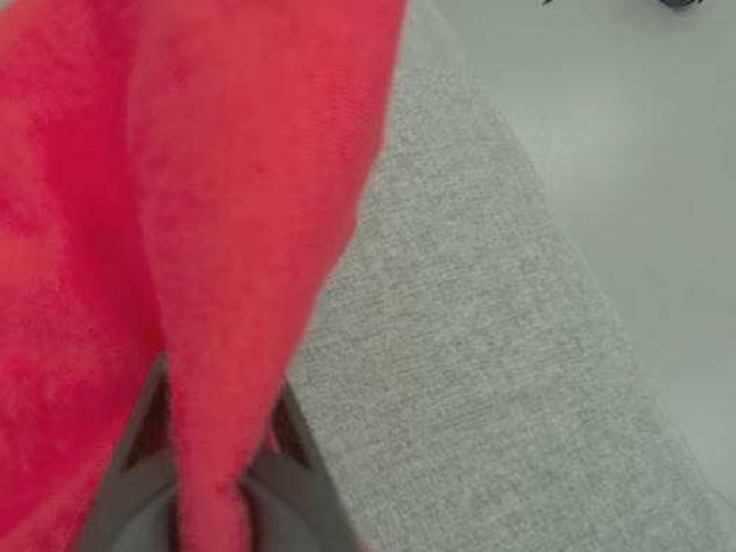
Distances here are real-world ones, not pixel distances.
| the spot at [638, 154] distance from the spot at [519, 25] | 14cm |
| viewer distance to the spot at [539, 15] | 65cm |
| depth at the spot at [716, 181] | 63cm |
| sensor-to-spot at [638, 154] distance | 62cm |
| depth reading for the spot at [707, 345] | 56cm |
